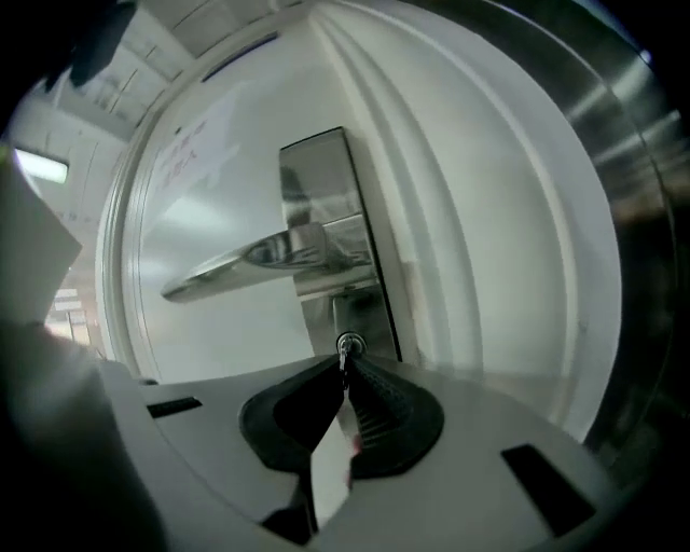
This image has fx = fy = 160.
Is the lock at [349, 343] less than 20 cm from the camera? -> Yes.
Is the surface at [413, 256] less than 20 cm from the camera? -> Yes.
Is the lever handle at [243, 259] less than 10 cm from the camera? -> Yes.
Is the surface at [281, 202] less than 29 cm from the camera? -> Yes.
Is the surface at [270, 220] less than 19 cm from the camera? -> Yes.
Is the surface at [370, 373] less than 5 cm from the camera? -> No.
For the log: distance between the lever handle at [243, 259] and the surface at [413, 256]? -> Approx. 9.4 cm.
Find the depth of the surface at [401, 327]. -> Approx. 11.4 cm.
